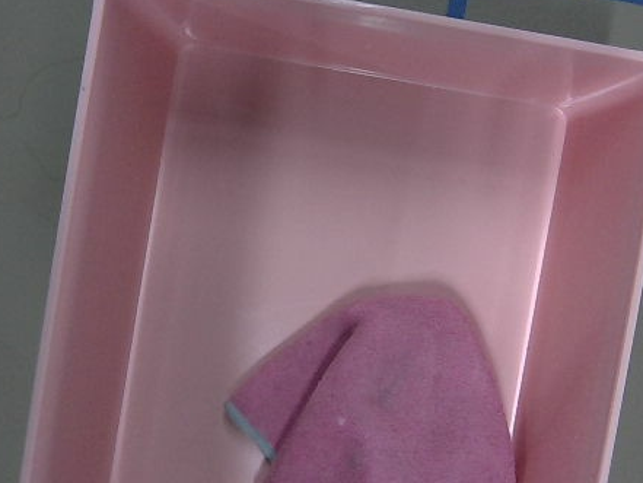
**Which one is closer to the lens, point (286, 385) or point (102, 139), in this image? Return JSON.**
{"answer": "point (102, 139)"}

**Compared to point (245, 5), how much farther from the lens is the pink bin seen at (136, 231)? In cm, please. Return JSON.**
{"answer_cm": 6.7}

**Which has the lower depth value, the pink cloth seen at (381, 426) or point (120, 105)? Return JSON.**
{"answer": "point (120, 105)"}

**distance camera point (258, 245)
In cm, please. Return JSON.**
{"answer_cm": 38.0}

**Work out how far the pink bin seen at (136, 231) is from point (235, 45). In cm, please. Return JSON.**
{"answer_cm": 11.2}

